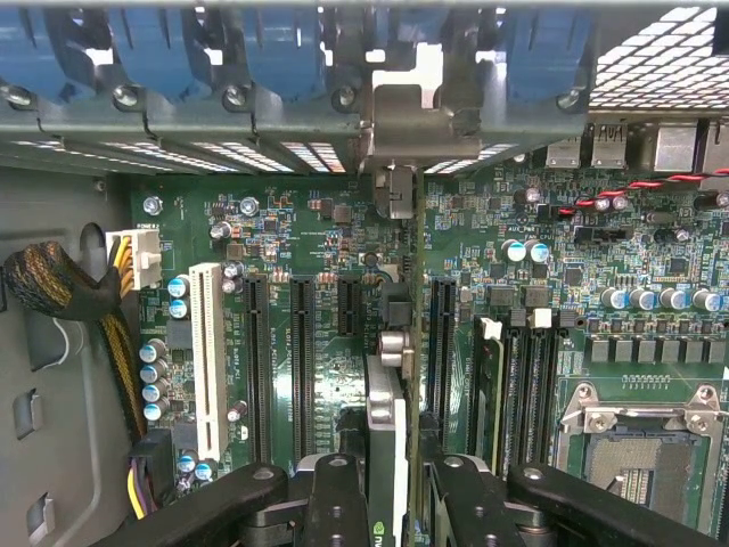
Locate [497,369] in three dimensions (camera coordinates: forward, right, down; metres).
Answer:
(0.185, 0.055, 0.037)

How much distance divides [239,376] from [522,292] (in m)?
0.133

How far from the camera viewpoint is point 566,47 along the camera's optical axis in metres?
0.069

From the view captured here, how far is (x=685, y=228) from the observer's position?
193 millimetres

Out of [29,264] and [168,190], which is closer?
[29,264]

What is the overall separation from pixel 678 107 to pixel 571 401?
128 millimetres

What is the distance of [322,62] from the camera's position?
0.074m

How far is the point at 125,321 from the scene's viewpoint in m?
0.187

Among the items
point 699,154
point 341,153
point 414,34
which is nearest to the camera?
point 414,34

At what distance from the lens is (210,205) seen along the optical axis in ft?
0.636

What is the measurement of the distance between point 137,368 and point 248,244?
0.247ft

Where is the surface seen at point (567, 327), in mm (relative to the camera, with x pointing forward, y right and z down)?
(185, 85, 20)

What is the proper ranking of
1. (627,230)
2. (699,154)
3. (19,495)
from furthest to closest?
(627,230) > (699,154) > (19,495)

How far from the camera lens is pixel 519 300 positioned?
19.7 cm

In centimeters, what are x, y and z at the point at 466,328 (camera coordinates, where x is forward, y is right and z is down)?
(20.1, 4.6, 2.2)

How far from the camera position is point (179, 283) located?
0.627 ft

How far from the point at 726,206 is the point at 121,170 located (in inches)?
9.70

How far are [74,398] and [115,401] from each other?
0.028m

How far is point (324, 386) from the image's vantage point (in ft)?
0.674

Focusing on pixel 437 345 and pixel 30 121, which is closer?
pixel 30 121

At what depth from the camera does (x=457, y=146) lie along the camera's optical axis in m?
0.091

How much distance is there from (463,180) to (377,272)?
0.054 m
